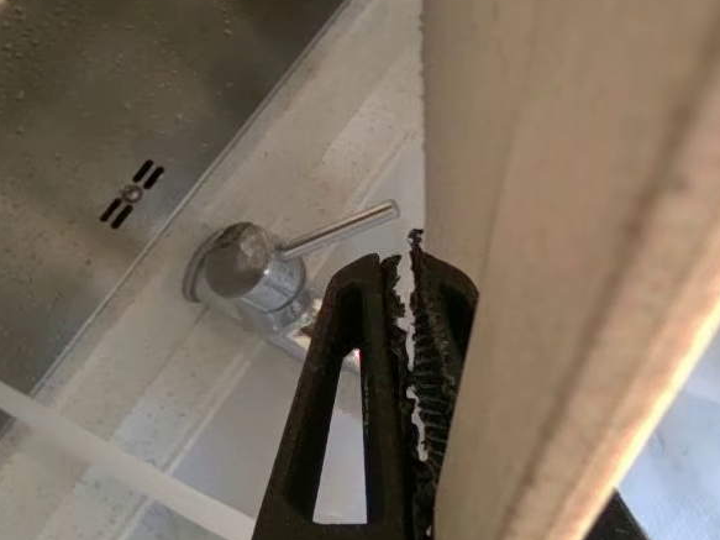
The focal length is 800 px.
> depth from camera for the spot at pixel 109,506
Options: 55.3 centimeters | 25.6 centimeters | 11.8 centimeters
55.3 centimeters
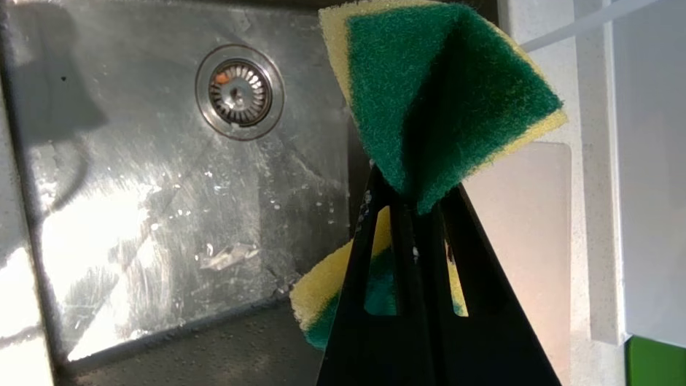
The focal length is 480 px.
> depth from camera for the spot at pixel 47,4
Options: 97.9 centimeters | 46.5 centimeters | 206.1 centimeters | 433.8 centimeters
46.5 centimeters
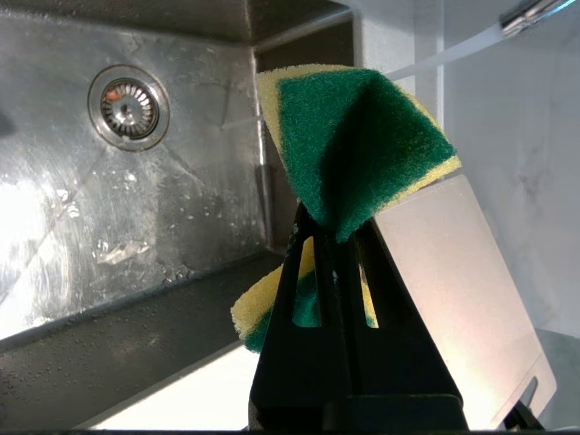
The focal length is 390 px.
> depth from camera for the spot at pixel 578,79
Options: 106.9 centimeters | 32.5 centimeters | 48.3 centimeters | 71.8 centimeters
48.3 centimeters
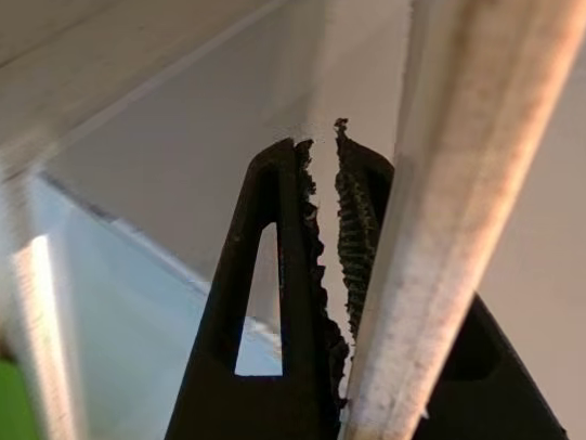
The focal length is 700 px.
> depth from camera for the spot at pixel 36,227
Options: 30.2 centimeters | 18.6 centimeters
30.2 centimeters
